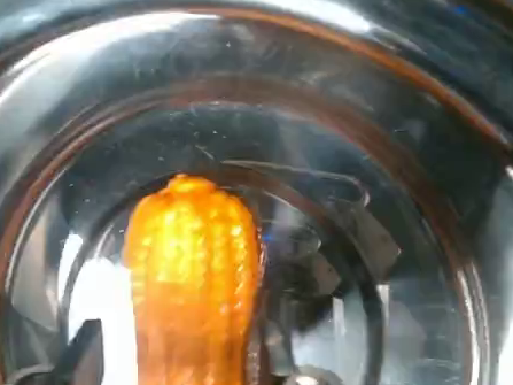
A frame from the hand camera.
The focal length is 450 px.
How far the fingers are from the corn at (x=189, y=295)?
~0.039m
